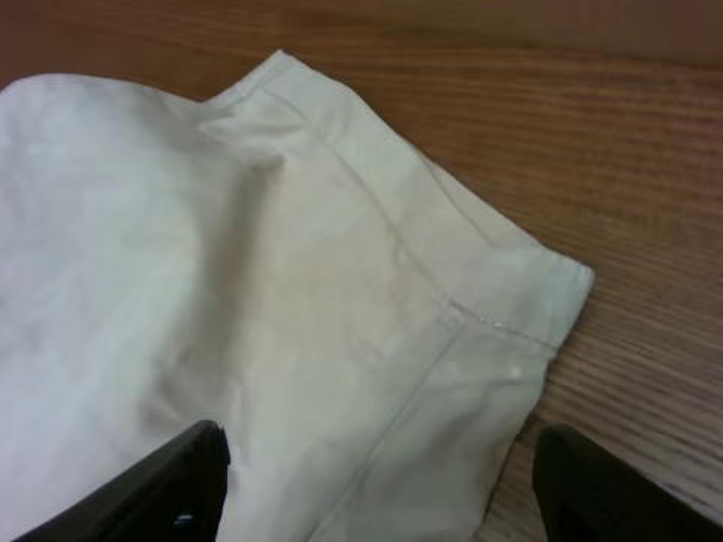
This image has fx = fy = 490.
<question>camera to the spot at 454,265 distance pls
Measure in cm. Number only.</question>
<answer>19.0</answer>
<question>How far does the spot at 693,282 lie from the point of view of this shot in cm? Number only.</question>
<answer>15.8</answer>
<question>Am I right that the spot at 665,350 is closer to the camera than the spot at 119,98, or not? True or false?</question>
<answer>true</answer>
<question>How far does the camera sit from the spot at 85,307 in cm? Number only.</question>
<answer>20.4</answer>
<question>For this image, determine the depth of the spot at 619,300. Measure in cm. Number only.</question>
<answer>16.4</answer>
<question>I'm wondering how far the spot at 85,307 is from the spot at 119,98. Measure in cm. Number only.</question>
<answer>9.7</answer>
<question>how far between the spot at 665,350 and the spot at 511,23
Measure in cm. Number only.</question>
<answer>15.9</answer>
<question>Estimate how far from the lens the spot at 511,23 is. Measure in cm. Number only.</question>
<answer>22.2</answer>
